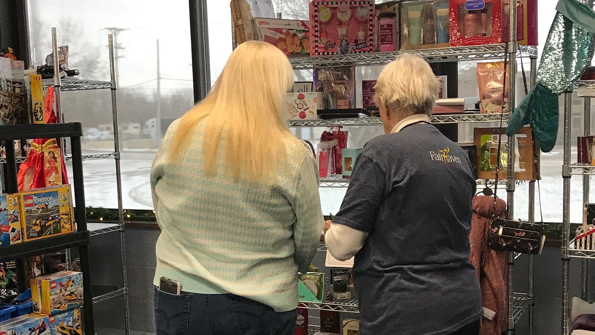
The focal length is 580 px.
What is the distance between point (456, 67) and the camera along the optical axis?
3.51 m

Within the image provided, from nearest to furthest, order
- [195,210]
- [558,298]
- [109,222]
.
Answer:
[195,210] < [558,298] < [109,222]

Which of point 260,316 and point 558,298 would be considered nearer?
point 260,316

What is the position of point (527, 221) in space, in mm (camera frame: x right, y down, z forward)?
(1338, 313, 3400)

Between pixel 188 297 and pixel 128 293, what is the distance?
2705 millimetres

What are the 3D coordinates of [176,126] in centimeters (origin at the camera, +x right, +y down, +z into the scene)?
(-37, -12, 177)

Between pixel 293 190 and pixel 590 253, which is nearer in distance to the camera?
pixel 293 190

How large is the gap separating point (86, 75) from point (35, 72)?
2415 mm

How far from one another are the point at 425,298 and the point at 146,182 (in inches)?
121

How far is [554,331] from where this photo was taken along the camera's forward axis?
3.23m

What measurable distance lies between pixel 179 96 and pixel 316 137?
1087mm

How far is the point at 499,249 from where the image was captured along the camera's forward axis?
269 cm

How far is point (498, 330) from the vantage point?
271cm

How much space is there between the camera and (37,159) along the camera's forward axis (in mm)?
2875

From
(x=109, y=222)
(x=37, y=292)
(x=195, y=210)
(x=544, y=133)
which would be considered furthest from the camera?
(x=109, y=222)

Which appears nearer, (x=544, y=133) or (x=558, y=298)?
(x=544, y=133)

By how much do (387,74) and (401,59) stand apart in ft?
0.30

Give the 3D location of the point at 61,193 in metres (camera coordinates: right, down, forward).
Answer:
(-0.86, 0.09, 2.13)

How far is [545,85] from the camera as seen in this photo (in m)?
2.64

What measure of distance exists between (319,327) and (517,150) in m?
1.64

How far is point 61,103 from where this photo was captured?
4645mm

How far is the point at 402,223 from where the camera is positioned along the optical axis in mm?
1841

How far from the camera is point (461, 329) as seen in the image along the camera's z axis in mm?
1906
